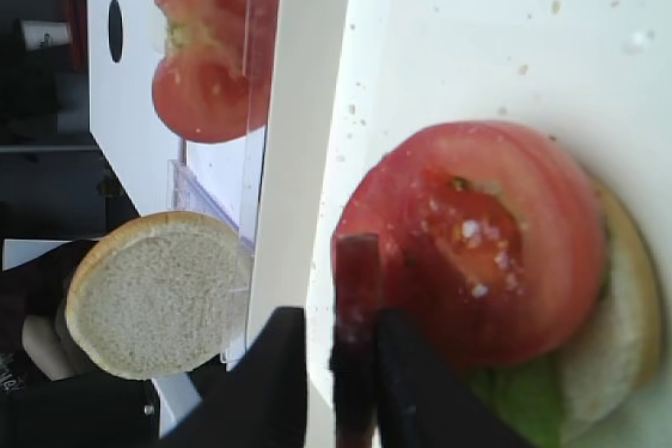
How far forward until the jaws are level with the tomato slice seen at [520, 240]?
1.1 centimetres.

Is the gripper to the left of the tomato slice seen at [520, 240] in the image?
Yes.

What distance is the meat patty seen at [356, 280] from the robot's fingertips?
1.9 centimetres.

